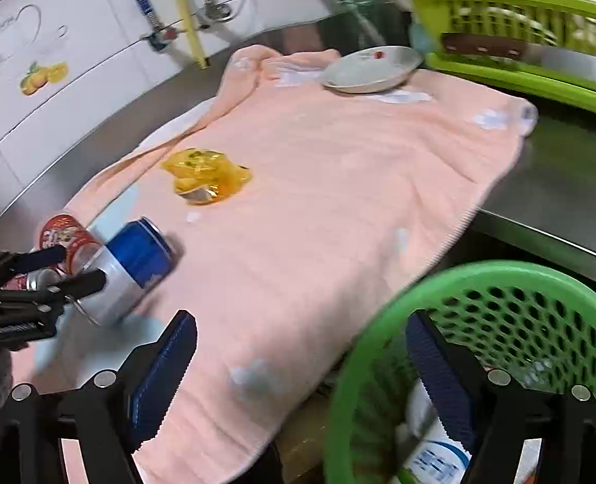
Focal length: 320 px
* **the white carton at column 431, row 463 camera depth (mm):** 240
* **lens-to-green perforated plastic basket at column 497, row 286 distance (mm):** 252
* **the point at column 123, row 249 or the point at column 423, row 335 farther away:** point at column 123, row 249
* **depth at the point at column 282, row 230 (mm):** 309
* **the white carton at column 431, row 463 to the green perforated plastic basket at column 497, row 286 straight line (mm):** 185
